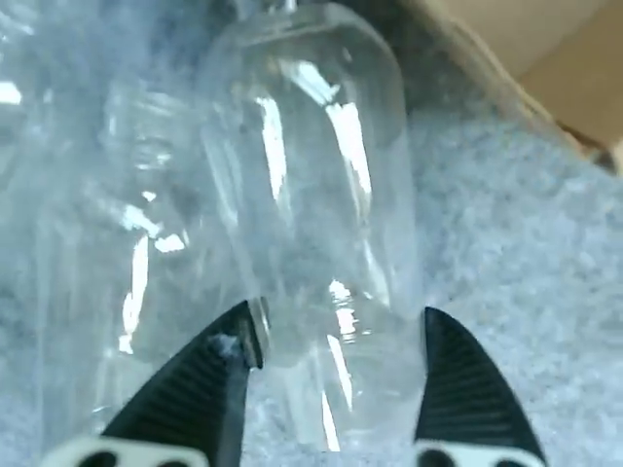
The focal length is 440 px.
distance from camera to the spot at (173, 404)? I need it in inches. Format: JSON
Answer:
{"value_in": 3}
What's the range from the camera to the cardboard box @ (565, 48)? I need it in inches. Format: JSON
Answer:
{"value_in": 4}
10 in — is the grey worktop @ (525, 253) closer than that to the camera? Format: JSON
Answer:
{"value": true}
